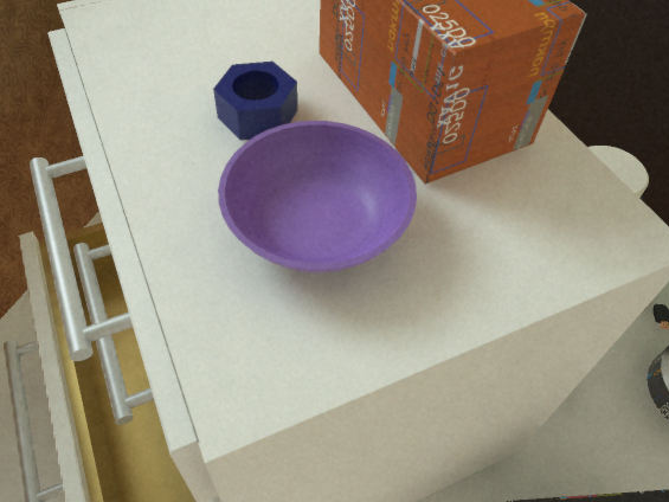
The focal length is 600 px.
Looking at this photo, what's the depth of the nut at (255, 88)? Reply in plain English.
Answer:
I'd say 12.9 inches.
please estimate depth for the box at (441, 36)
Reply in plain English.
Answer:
About 9.6 inches.
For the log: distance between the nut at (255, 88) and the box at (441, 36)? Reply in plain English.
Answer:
Looks like 4.7 inches.
